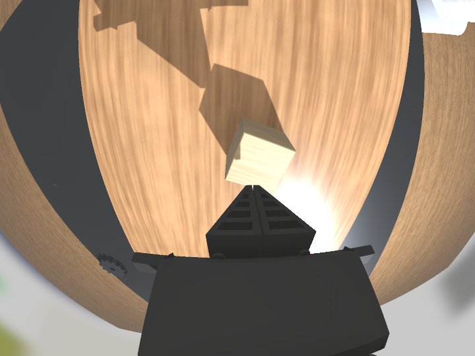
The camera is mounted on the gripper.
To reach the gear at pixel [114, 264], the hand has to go left.
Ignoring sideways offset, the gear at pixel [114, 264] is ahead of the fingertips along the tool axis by 4.8 cm.
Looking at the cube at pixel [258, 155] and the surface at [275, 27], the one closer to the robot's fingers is the cube at pixel [258, 155].
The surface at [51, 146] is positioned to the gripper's left.
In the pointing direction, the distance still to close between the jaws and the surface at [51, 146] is 5.8 cm.
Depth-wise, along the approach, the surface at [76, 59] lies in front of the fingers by 5.9 cm.
